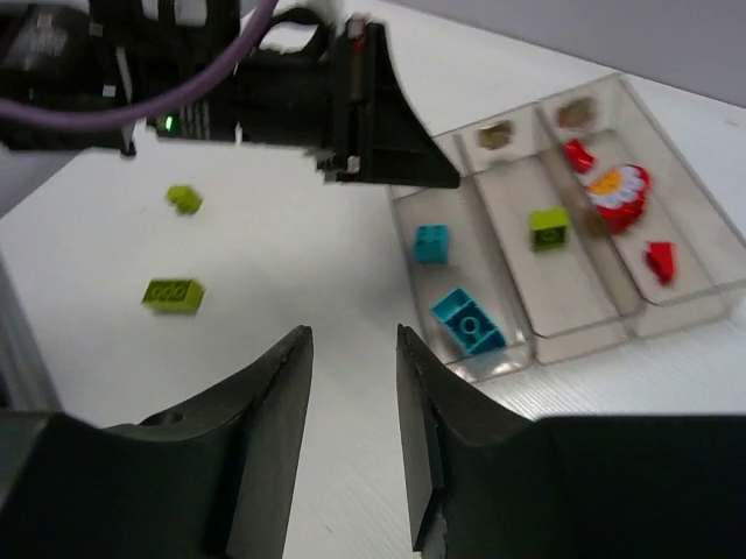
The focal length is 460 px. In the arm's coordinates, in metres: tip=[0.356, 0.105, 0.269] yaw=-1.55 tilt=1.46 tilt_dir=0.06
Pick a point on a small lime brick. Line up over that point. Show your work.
Small lime brick: pixel (167, 296)
Going straight down, the gripper lands at: (454, 475)
Offset right in the picture ≈ -0.305 m
Offset up in the picture ≈ 0.198 m
Picture right, in the arm's axes = (cos(yaw), sin(yaw)) = (cos(-1.55), sin(-1.55)) = (0.021, -1.000)
Picture up, in the arm's axes = (-sin(yaw), cos(yaw)) = (1.000, 0.021)
Move = offset right × picture right + offset up × picture up = -0.305 × (0.021, -1.000) + 0.198 × (1.000, 0.021) = (0.192, 0.309) m
Goal = tip + move = (0.356, 0.105) + (0.192, 0.309) = (0.548, 0.414) m
Distance to move = √(0.192² + 0.309²) = 0.364 m
Lined up before moving (within 0.02 m)? 0.364 ≥ 0.02, so no
